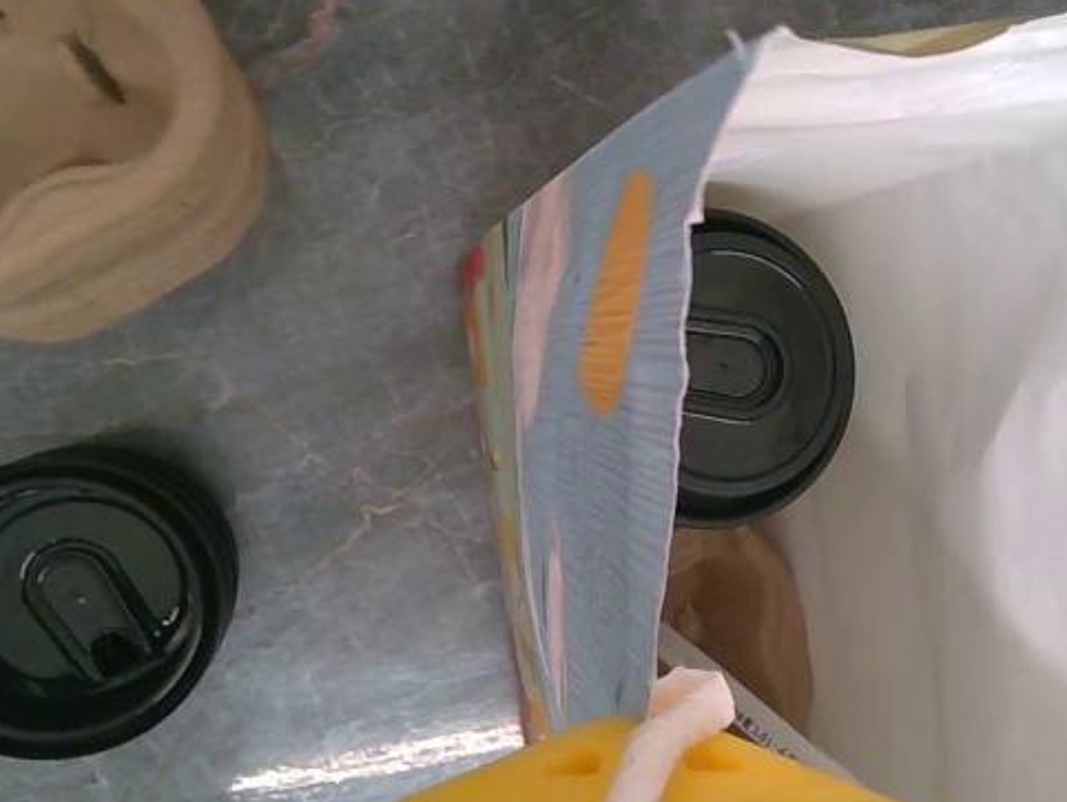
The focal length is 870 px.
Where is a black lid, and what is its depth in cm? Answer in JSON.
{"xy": [80, 559], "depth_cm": 27.1}
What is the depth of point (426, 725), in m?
0.348
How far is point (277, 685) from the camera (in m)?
0.330
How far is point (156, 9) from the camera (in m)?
0.200
